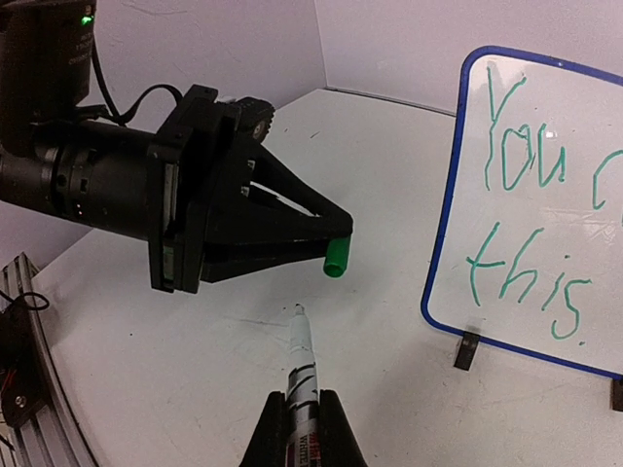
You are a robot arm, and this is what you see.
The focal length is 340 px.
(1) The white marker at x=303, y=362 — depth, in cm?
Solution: 10.4 centimetres.
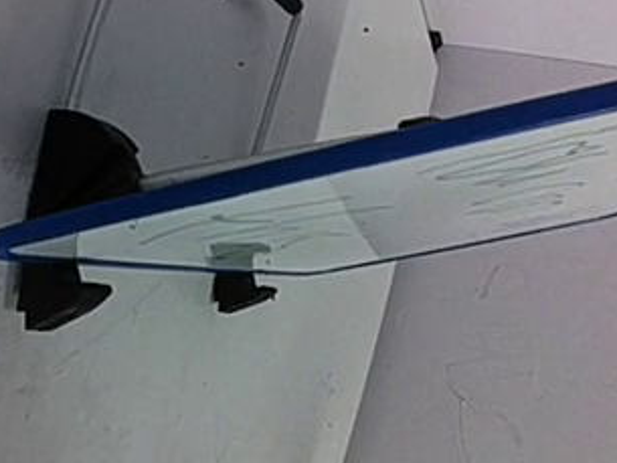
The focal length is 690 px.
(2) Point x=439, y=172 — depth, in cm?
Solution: 15.9 centimetres.
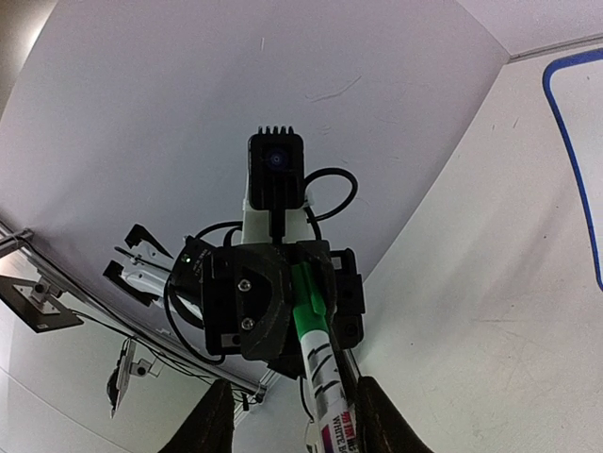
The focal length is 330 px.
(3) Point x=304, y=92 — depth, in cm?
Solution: 61.0 centimetres.
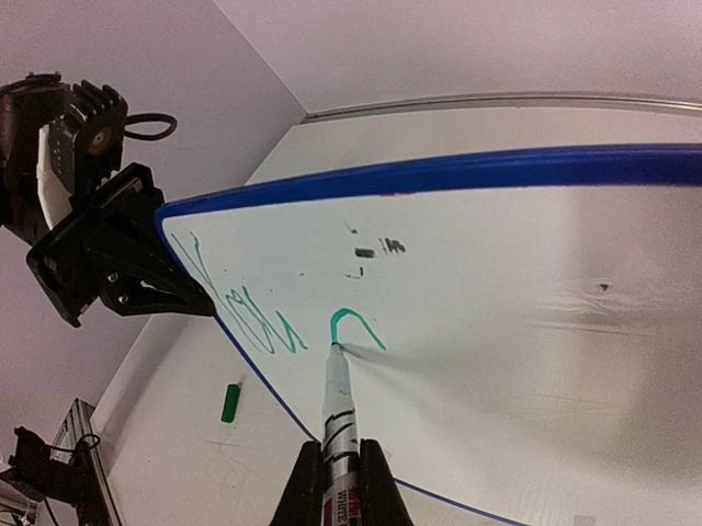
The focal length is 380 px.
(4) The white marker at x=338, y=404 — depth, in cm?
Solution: 10.4 centimetres.
